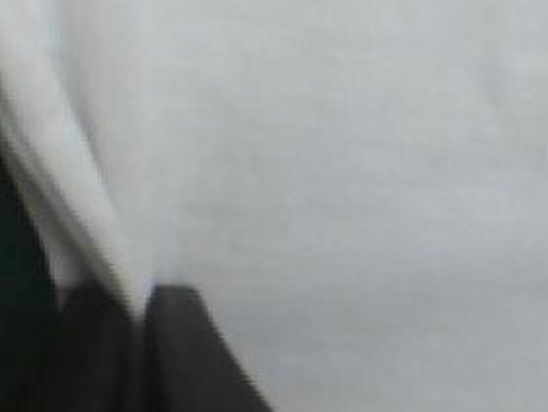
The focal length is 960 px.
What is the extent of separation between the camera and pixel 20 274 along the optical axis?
11.2cm

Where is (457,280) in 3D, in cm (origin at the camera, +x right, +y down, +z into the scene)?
(2.3, 0.9, 12.8)

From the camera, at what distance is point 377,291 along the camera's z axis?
0.13 m

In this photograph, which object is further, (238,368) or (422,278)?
(422,278)

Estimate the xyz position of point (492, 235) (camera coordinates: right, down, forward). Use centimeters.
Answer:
(2.7, 0.3, 12.8)

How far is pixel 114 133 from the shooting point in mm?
113

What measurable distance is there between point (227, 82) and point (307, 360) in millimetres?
38

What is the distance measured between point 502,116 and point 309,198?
2.6 cm

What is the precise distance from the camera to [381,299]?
0.13 metres

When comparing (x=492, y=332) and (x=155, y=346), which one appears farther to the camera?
(x=492, y=332)

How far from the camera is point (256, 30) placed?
116 mm

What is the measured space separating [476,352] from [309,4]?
1.97 inches

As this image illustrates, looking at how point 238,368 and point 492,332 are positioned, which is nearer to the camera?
point 238,368

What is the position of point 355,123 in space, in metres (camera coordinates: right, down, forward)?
(0.010, -0.010, 0.121)

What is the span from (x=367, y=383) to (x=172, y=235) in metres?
0.03

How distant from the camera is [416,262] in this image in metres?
0.13

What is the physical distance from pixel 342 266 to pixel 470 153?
21 millimetres

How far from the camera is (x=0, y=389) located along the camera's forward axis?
117mm

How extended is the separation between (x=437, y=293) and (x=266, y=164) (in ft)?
0.09

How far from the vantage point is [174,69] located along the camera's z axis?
114mm

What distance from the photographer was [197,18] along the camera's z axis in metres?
0.11
